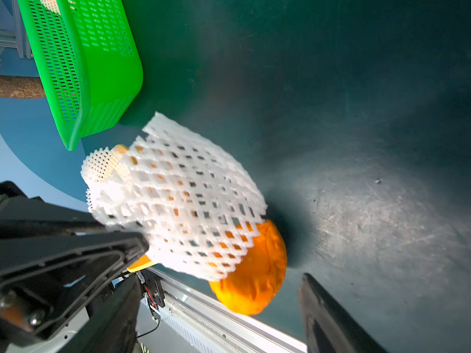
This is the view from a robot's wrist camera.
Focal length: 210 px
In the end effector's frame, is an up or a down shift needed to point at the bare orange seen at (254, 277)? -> Down.
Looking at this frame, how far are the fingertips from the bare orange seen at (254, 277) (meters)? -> 0.073 meters.
